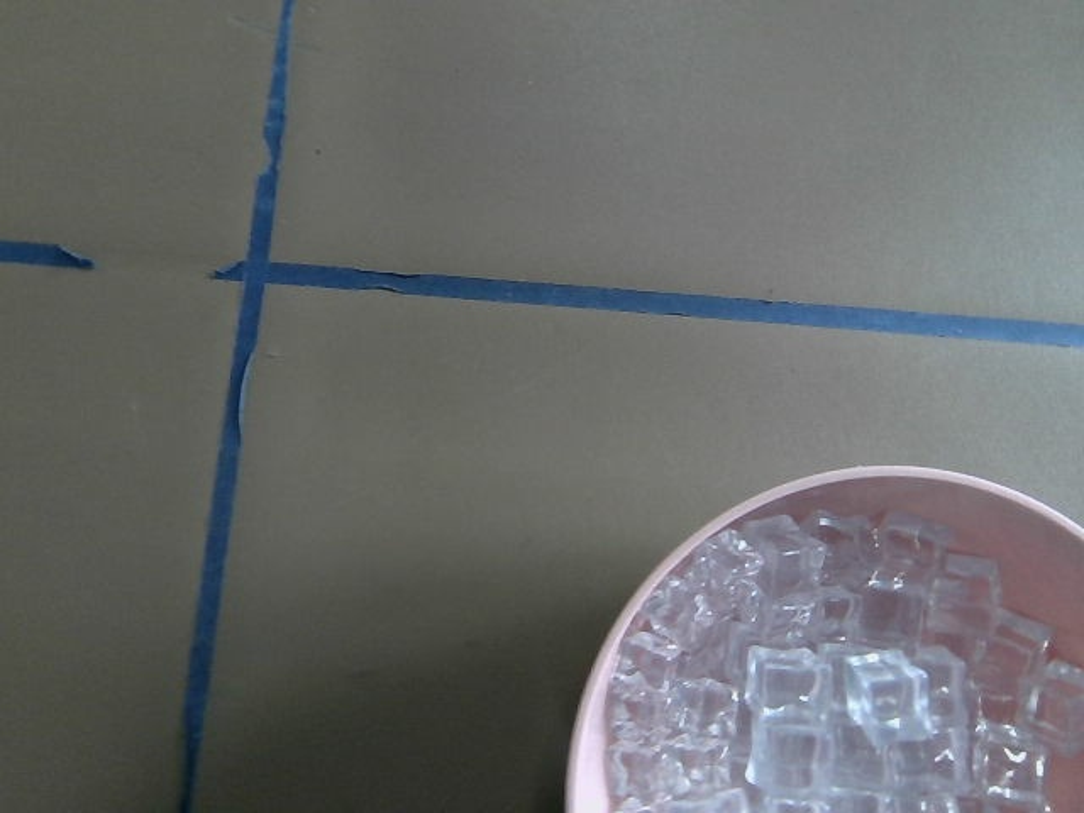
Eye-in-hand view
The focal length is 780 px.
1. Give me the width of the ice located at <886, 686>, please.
0.030 m
